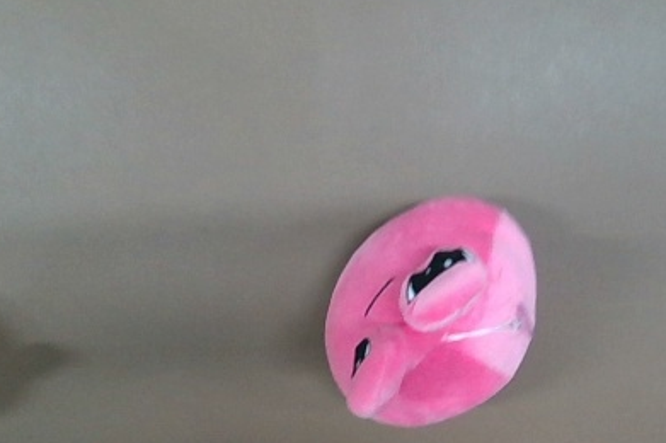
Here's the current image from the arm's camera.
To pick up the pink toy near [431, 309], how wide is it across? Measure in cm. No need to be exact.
16 cm
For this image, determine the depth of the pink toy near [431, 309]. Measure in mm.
410 mm
